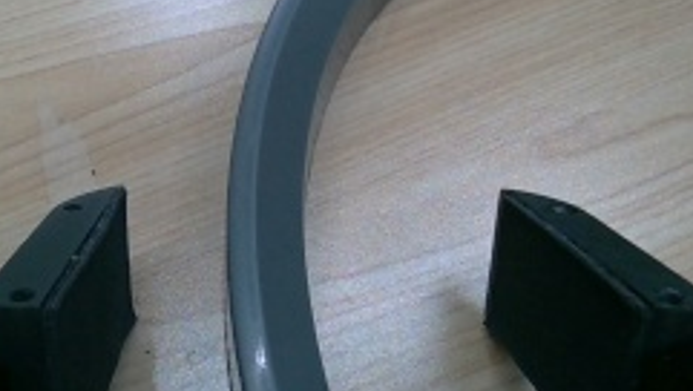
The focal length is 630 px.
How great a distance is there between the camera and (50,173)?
11.4 cm

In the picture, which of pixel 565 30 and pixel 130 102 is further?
pixel 565 30

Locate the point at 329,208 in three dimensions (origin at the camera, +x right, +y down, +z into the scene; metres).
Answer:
(-0.004, 0.002, 0.119)

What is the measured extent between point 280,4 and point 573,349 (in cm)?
7.5

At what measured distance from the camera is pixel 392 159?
0.127 m

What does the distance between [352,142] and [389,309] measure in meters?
0.035

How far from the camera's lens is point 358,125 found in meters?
0.130

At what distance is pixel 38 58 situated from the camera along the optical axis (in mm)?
128

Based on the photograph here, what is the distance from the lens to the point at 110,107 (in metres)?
0.124

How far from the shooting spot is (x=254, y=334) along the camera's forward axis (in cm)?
8.3

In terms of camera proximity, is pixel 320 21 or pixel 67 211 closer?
pixel 67 211

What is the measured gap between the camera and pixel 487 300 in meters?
0.112

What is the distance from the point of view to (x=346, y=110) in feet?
0.430

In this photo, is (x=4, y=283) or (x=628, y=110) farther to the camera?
(x=628, y=110)

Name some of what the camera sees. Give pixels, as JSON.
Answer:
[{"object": "grey ring", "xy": [280, 182]}]

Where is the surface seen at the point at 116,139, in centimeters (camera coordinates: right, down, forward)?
(-4.6, -1.1, 12.0)

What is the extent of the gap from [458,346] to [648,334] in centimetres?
4.4
